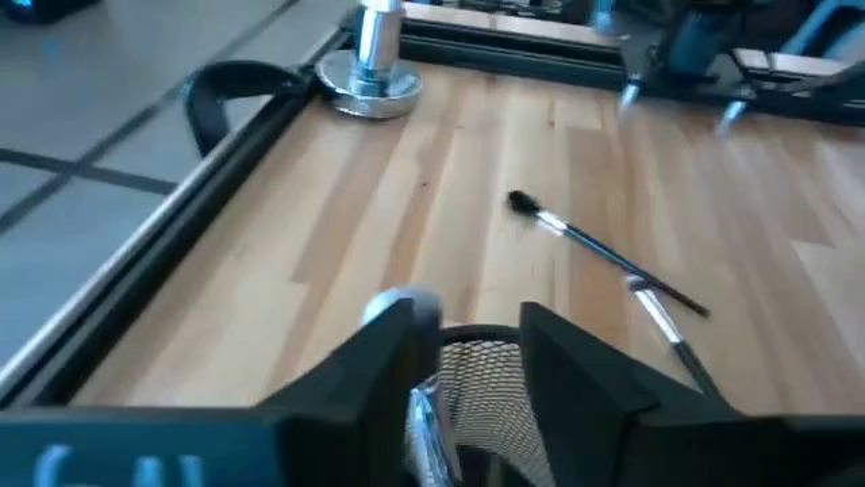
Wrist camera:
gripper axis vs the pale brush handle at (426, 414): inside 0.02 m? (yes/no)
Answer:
No
